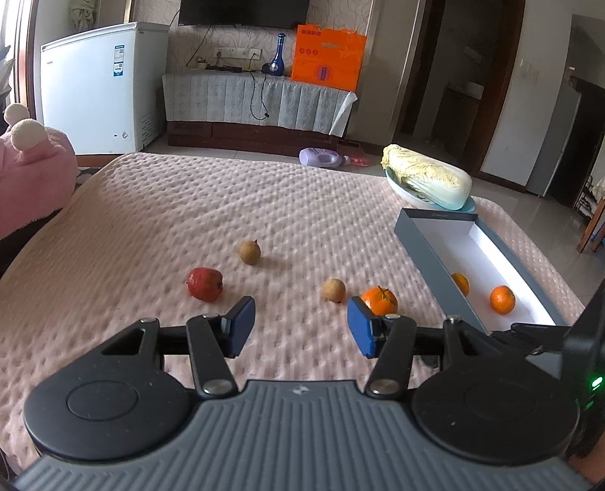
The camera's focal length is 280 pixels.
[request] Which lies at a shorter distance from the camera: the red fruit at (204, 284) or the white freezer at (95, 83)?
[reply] The red fruit, it seems.
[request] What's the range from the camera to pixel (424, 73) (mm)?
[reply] 2788 millimetres, roughly.
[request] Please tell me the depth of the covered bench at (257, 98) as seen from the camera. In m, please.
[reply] It's 1.568 metres away.
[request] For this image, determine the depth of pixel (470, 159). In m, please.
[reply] 2.397 metres from the camera.
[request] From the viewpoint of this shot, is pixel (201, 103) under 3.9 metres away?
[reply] Yes
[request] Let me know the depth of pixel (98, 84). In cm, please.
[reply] Somewhere near 118.0 centimetres.
